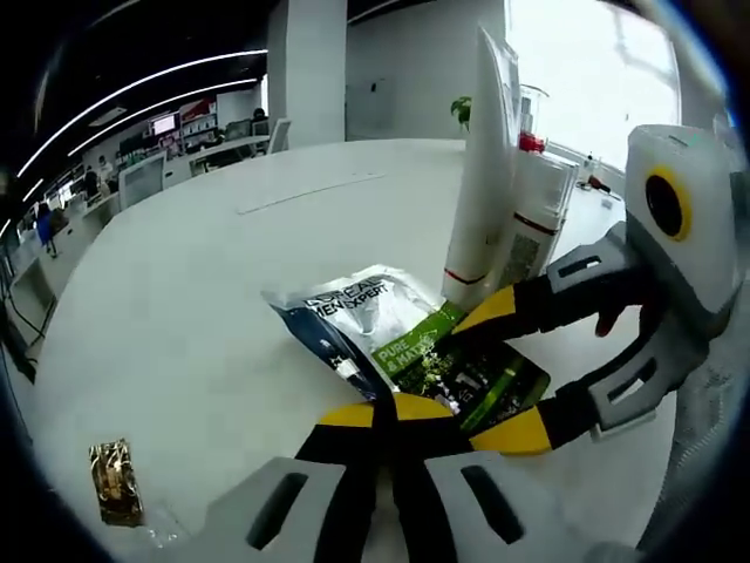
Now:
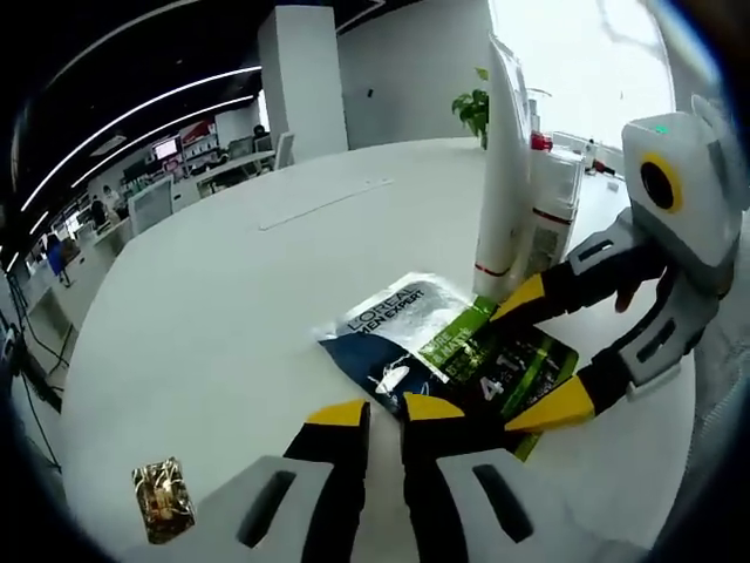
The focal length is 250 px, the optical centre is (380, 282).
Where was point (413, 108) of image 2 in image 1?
[414, 106]
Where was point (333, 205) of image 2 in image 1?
[314, 195]
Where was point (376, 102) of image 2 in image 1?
[379, 97]
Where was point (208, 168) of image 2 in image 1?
[202, 147]
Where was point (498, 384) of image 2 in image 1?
[455, 403]
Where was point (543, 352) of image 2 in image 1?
[511, 371]
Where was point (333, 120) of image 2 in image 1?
[333, 110]
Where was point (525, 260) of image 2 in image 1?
[501, 270]
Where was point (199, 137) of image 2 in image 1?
[199, 116]
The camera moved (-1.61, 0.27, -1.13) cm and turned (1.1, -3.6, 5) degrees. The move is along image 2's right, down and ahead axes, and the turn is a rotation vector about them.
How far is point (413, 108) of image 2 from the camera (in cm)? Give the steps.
Same point in image 1: (414, 106)
Lens distortion: too large to triangulate
Depth by eye ≈ 233.6 cm
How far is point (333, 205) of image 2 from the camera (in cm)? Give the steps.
Same point in image 1: (314, 195)
Lens distortion: small
Without the rotation = (314, 195) rotated by (-1.1, 3.6, -5) degrees = (324, 207)
Shift in x = 324 - 333 = -9 px, too small to triangulate
Depth by eye ≈ 39.6 cm
